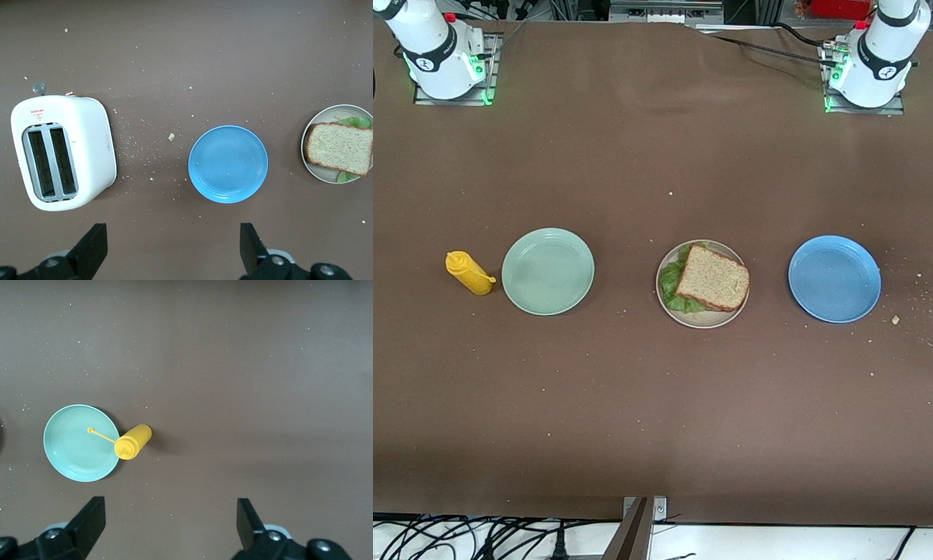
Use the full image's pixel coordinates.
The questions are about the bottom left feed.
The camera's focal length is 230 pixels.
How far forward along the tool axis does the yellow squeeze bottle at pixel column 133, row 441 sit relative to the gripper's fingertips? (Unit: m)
0.274 m.
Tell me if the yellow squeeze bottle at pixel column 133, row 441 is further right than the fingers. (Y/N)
N.
